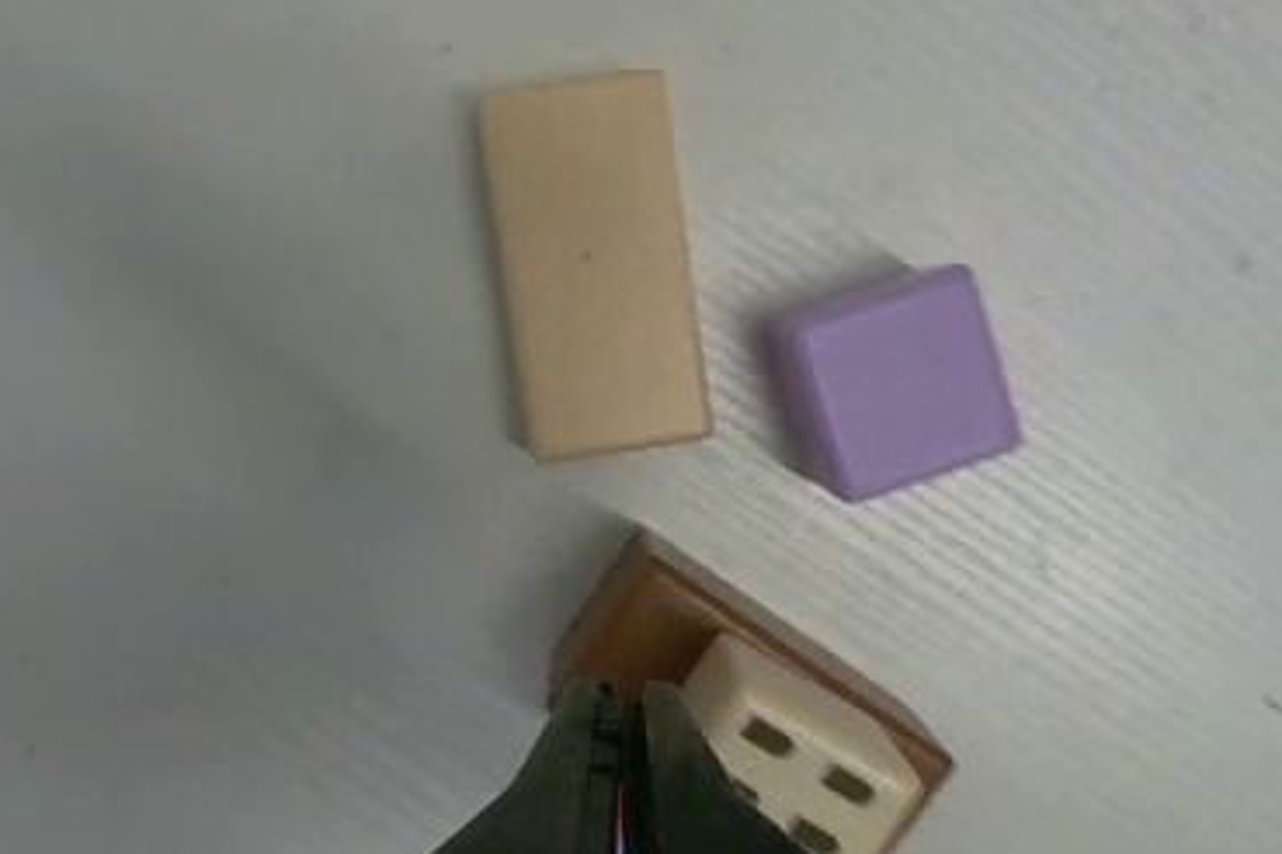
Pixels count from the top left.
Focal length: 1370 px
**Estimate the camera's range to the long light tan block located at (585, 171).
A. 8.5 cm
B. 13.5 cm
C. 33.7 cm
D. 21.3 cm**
D

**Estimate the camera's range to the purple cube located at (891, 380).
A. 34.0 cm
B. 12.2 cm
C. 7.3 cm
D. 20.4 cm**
D

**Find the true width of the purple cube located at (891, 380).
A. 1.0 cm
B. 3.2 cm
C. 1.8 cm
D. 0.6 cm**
B

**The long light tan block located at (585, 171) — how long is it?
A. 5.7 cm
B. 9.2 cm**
A

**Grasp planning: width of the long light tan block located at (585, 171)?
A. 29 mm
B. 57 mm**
A

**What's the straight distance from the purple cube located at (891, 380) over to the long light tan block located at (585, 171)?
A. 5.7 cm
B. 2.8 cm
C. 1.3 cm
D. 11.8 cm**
A

